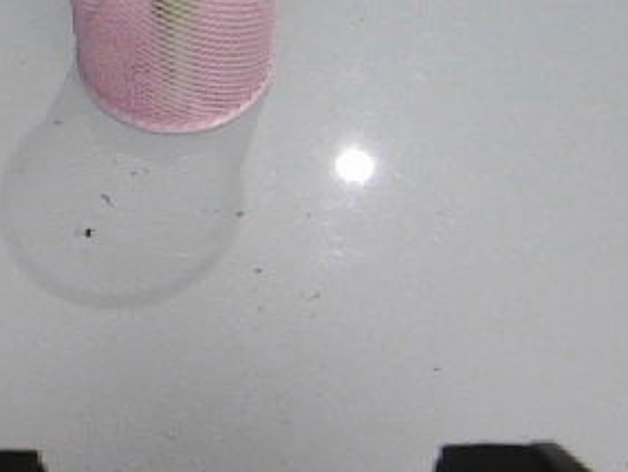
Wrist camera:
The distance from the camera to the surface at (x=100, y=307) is 38.6 centimetres.
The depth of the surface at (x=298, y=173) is 42.2 centimetres.
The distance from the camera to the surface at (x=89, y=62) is 41.1 centimetres.
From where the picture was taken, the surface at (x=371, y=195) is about 42.0 centimetres away.
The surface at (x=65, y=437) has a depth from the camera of 36.2 centimetres.
